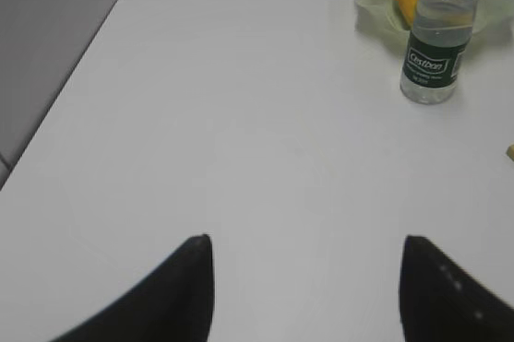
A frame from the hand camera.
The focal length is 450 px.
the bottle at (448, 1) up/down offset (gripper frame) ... 4.7 cm up
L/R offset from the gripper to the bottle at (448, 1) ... 13.4 cm right
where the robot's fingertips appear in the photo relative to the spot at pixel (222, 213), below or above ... below
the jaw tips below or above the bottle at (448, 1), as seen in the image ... below
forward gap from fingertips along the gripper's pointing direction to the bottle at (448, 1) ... 33.5 cm
